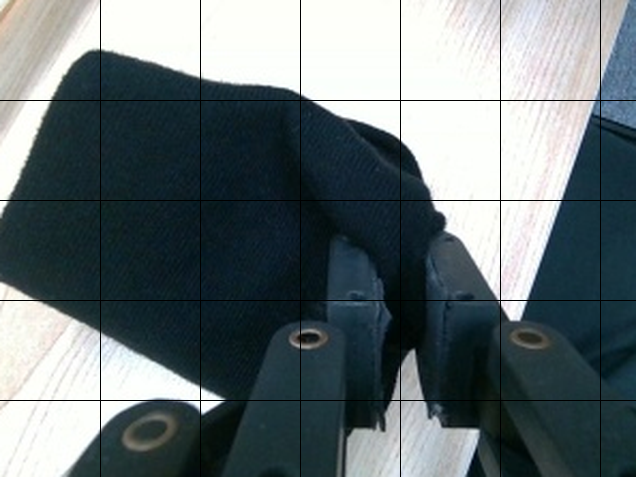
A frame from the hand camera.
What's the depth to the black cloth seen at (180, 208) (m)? 0.087 meters
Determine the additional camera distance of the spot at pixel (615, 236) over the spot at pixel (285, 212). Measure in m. 0.101 meters
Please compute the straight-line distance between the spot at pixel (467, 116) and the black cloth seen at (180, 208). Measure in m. 0.098 meters
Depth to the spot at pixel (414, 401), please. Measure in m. 0.128 meters
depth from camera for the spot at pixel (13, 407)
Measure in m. 0.135 meters
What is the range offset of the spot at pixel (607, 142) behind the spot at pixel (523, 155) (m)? 0.063 meters
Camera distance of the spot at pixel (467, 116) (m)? 0.145 meters
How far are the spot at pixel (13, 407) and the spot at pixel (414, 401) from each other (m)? 0.113 meters
